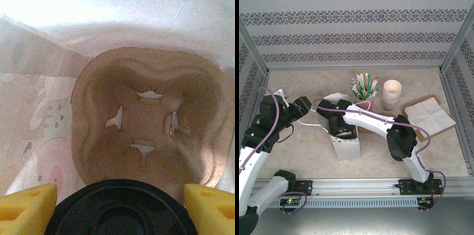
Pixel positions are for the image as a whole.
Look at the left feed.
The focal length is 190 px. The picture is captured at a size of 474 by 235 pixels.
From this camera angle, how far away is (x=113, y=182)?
8.1cm

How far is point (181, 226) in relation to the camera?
74 mm

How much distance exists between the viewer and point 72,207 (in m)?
0.08

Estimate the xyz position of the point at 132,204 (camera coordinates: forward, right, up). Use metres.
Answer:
(0.076, 0.006, -0.035)

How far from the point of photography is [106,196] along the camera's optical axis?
0.261ft

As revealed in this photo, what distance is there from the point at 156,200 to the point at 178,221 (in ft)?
0.04

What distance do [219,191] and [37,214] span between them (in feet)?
0.23

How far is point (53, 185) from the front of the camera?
85 millimetres

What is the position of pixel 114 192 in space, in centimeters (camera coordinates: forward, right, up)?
(8.0, -0.1, -3.1)

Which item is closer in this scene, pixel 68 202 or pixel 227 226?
pixel 227 226

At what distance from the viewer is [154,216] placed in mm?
74

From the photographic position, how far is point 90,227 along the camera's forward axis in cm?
7.3

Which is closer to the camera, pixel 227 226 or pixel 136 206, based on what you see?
pixel 227 226

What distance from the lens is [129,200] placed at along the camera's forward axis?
7.7 centimetres

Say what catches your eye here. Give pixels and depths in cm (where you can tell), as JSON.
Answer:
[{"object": "takeout coffee", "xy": [119, 213], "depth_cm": 7.6}, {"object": "brown cardboard carrier", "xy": [154, 122]}]

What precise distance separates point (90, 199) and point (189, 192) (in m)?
0.04
